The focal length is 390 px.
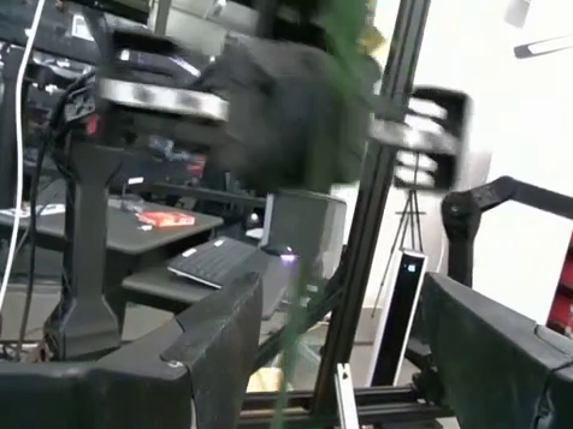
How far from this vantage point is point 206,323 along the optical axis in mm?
74

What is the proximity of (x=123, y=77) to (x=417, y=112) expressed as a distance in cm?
14.8

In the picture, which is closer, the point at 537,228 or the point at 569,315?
the point at 569,315

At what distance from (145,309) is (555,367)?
959mm

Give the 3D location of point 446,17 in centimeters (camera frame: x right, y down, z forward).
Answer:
(133.3, -164.8, 317.3)

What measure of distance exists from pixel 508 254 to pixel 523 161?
2.441 feet

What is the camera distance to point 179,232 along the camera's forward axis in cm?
113.0

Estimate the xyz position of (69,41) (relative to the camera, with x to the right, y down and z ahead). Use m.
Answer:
(-1.583, -1.268, 2.946)

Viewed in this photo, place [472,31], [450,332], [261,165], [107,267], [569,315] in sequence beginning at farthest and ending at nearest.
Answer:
1. [472,31]
2. [569,315]
3. [107,267]
4. [261,165]
5. [450,332]

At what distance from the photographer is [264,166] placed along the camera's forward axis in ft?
0.559

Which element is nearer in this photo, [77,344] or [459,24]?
[77,344]

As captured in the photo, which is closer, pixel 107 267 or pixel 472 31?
pixel 107 267

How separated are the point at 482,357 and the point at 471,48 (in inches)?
143.82

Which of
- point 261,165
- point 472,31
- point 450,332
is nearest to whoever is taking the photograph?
point 450,332

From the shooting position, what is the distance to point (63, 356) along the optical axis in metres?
0.467

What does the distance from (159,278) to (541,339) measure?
95.5cm

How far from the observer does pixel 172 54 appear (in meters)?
0.196

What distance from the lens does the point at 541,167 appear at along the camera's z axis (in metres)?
2.774

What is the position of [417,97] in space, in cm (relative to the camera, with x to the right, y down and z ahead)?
(7.3, -6.5, 21.5)

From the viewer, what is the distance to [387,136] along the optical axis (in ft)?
0.648

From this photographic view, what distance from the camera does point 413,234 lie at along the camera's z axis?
3.394 meters

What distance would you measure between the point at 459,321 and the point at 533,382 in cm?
2.4

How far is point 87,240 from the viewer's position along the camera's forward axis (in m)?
0.485
